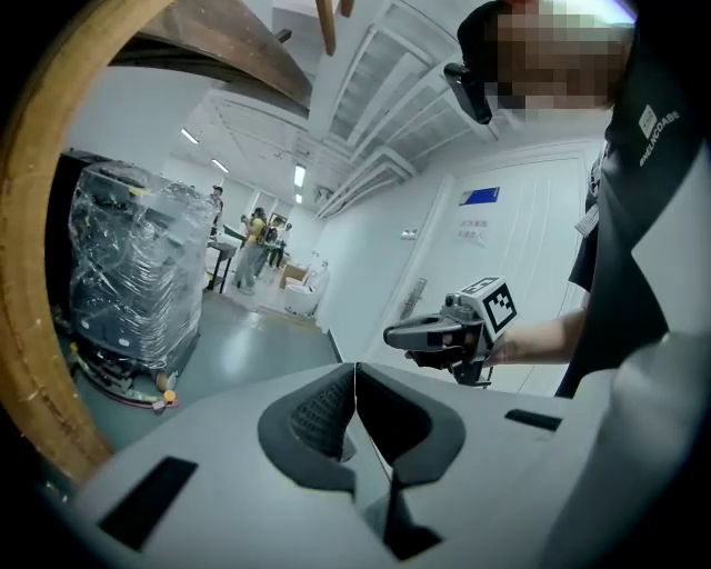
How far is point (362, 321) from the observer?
1622mm

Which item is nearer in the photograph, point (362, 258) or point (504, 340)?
point (504, 340)

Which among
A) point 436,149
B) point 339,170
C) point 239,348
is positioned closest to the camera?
point 239,348

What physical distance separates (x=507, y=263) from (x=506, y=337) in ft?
2.294

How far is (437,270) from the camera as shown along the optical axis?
3.432 ft

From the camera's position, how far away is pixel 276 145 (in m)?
2.201

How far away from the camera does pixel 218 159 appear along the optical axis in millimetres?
3108

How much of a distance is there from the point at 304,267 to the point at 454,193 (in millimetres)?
3610

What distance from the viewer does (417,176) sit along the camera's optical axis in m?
1.600

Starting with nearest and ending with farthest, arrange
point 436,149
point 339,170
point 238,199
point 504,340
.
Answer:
point 504,340
point 436,149
point 339,170
point 238,199

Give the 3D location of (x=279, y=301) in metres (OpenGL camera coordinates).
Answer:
(-1.486, -0.350, -3.097)

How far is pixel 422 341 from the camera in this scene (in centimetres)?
20.8

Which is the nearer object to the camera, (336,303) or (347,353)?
(347,353)

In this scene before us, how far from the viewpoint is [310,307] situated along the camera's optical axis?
3096mm

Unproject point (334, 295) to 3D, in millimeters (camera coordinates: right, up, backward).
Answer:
(-323, -175, -2576)

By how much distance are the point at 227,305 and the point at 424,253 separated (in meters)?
2.228

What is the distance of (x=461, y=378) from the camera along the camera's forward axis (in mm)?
209

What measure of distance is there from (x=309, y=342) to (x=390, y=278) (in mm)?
1312

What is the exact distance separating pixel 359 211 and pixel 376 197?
1.735ft

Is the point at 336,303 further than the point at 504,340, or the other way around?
the point at 336,303

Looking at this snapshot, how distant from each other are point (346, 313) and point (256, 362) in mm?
1104

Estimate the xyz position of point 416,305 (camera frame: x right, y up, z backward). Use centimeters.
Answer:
(41.3, -14.7, -111.3)

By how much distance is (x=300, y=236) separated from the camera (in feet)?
15.507
